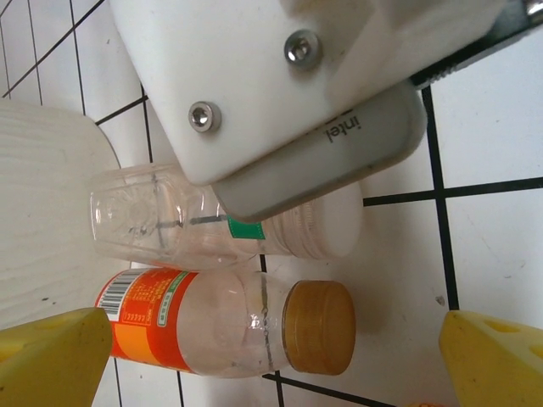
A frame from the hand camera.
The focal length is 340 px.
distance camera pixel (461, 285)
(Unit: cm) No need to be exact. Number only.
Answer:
14
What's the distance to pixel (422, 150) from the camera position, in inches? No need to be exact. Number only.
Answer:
6
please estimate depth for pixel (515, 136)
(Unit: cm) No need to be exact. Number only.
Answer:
12
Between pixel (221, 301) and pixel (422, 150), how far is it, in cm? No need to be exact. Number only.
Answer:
12
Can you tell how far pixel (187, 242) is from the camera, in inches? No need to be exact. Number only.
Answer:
6
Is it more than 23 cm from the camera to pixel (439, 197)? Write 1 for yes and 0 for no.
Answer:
0
